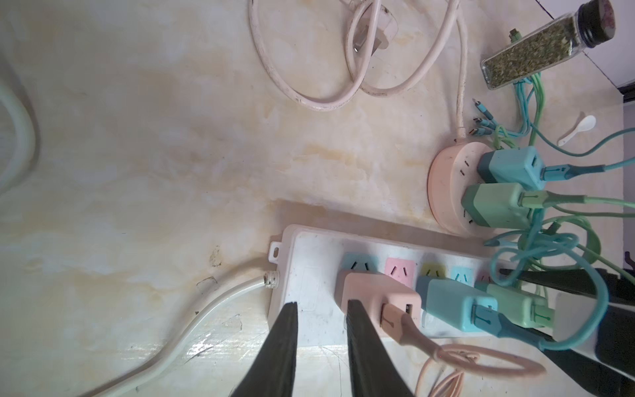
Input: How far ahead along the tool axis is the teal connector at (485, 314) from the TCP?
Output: Roughly 4.1 cm
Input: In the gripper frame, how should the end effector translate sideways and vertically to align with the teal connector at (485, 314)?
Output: 11.8 cm right and 5.8 cm down
